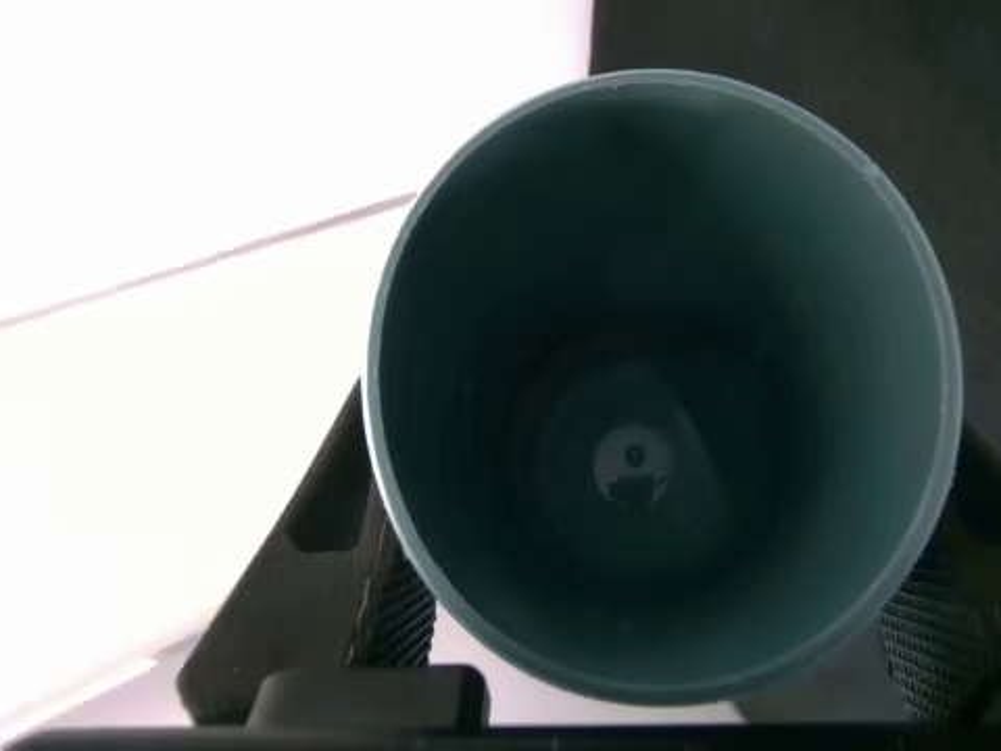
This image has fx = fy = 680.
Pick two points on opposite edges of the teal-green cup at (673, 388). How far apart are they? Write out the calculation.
True span ≈ 6.3 cm
Endpoints: (365, 388), (960, 388)
Span in the image = 960 - 365 = 595 px
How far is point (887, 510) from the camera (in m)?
0.08
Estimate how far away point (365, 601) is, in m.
0.08
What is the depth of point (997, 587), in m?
0.07
